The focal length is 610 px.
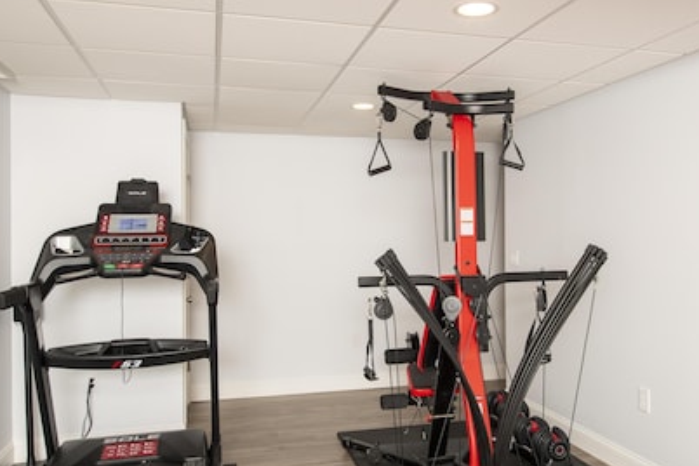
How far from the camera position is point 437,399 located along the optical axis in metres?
2.96

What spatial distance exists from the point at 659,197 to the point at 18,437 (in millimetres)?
3824

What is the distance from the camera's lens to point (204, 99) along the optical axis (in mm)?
3864

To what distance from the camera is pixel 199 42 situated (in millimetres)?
2722

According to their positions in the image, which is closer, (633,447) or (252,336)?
(633,447)

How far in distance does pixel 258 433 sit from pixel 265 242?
62.1 inches

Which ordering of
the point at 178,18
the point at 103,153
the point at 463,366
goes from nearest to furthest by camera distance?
1. the point at 178,18
2. the point at 463,366
3. the point at 103,153

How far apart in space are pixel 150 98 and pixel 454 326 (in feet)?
7.70

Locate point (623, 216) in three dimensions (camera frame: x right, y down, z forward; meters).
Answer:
(1.52, -0.09, 3.30)

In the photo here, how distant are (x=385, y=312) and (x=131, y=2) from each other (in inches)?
61.8

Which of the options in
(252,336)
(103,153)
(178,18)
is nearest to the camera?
(178,18)

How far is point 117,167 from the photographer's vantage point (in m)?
3.92

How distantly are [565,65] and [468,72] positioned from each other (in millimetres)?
490

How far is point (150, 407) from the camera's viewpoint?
12.9 ft

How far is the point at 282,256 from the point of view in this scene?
5.06m

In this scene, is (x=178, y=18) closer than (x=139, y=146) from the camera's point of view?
Yes

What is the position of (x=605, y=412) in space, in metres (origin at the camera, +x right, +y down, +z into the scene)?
(1.48, 1.04, 3.44)

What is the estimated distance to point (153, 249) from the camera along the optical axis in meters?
3.36

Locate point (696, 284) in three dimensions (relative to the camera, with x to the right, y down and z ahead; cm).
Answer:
(163, 24, 278)

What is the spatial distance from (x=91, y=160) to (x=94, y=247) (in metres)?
0.81

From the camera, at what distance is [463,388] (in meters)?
2.74

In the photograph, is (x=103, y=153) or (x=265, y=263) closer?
(x=103, y=153)

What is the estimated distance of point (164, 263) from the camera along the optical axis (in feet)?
11.2
